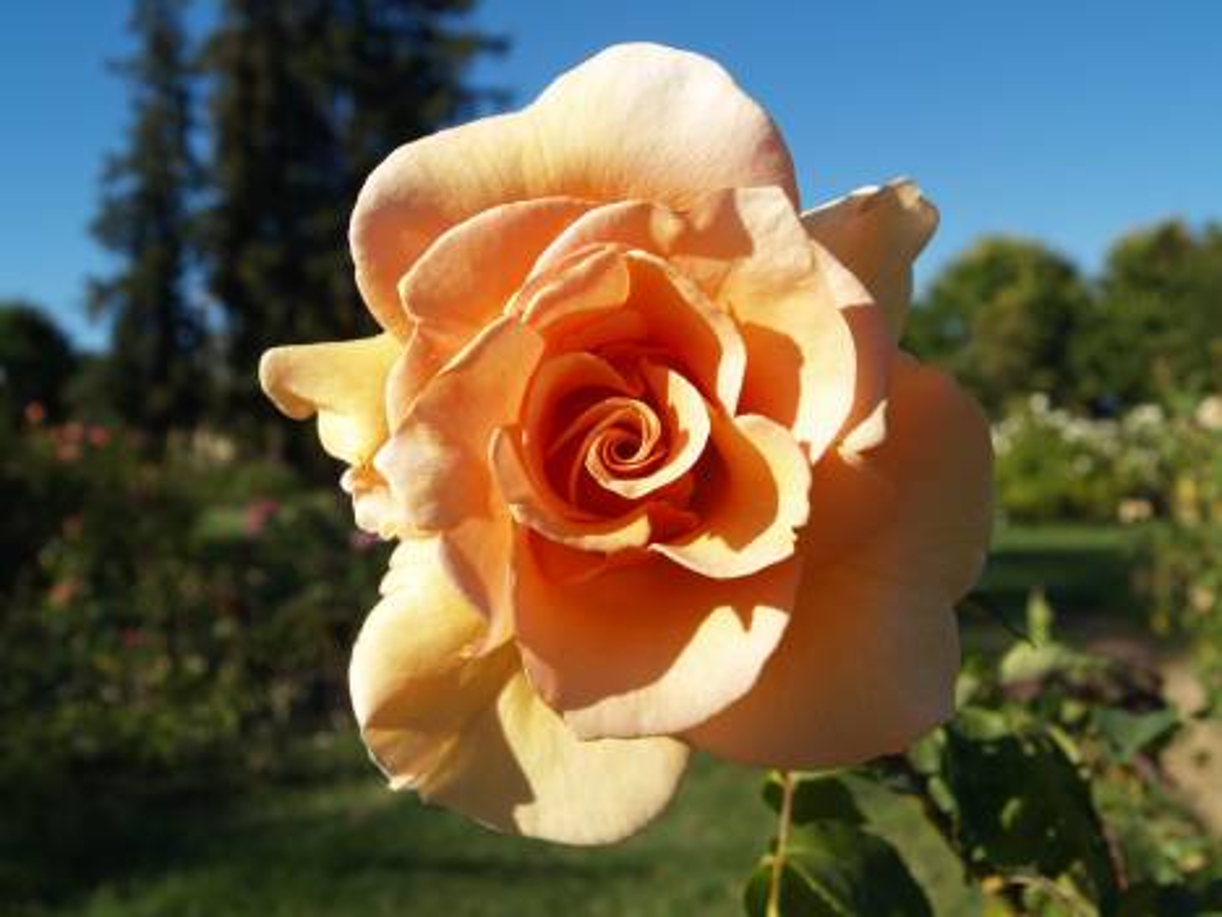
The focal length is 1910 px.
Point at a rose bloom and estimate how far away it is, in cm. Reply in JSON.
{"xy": [638, 453], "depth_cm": 28.9}
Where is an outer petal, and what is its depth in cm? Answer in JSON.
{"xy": [570, 155], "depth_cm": 29.4}
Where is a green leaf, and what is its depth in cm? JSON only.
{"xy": [815, 798], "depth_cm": 37.6}
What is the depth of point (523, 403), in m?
0.289
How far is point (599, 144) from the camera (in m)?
0.292
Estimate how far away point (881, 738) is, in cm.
28.1
